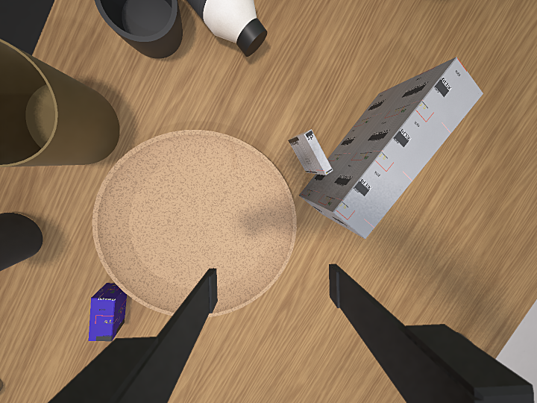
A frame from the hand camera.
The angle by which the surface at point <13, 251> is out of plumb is 1 deg.
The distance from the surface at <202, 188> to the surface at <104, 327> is 188 millimetres.
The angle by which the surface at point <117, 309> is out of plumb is 1 deg.
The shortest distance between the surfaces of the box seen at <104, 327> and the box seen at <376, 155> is 240 millimetres.
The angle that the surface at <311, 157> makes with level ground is 90 deg.
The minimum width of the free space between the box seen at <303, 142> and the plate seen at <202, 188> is 32 millimetres.
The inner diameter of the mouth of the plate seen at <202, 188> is 216 millimetres.
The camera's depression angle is 76 deg.
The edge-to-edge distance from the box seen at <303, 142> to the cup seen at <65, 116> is 187 millimetres.
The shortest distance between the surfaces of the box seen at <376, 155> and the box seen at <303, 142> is 8 millimetres.
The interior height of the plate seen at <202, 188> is 17 millimetres.
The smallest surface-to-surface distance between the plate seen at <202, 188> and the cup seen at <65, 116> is 17 millimetres.
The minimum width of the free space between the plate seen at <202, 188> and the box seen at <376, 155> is 13 millimetres.
